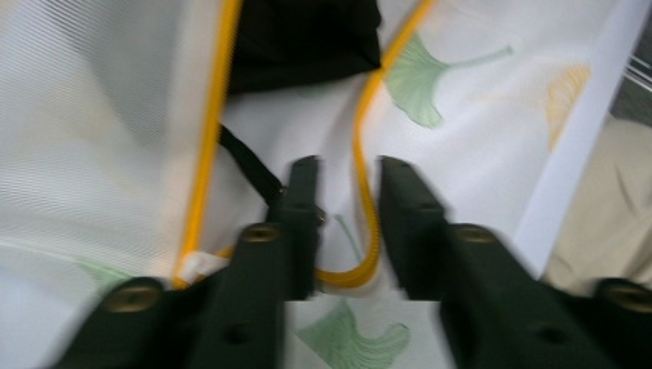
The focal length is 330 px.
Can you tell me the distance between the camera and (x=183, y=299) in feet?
0.20

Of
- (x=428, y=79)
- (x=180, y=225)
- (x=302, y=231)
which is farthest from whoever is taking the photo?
(x=428, y=79)

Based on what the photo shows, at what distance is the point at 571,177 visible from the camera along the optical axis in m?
0.15

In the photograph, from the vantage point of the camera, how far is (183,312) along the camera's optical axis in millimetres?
60

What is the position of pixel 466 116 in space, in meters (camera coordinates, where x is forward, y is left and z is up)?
(0.150, -0.063, 0.031)

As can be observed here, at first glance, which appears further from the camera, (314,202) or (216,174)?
(216,174)

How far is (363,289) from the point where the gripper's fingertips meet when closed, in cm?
4.2

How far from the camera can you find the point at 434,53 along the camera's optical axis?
15.7 centimetres

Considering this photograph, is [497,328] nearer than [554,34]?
Yes

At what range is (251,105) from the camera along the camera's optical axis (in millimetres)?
141

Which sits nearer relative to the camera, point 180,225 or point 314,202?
point 314,202

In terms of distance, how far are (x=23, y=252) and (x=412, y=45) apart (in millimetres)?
178

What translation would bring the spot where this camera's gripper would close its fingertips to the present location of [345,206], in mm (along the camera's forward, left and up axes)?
(16, 3, -6)

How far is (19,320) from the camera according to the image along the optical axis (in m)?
0.11

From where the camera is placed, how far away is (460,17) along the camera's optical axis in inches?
6.42

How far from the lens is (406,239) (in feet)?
0.25

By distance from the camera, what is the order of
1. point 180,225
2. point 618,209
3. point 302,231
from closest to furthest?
point 302,231
point 180,225
point 618,209

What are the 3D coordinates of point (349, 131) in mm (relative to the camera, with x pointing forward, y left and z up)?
(142, -10, 23)

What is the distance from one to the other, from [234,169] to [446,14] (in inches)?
5.00

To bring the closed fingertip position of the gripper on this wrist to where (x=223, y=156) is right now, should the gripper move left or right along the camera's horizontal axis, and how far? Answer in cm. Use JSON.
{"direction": "left", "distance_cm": 5.0}

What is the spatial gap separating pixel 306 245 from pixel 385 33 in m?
0.12

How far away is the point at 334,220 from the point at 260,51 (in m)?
0.08

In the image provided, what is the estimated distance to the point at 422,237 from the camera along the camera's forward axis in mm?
77

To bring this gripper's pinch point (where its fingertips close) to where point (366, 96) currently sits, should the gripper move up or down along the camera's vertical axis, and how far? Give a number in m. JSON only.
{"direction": "up", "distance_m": 0.041}

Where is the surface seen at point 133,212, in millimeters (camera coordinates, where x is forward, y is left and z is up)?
(122, 71, -10)

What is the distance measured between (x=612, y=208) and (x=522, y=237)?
136 millimetres
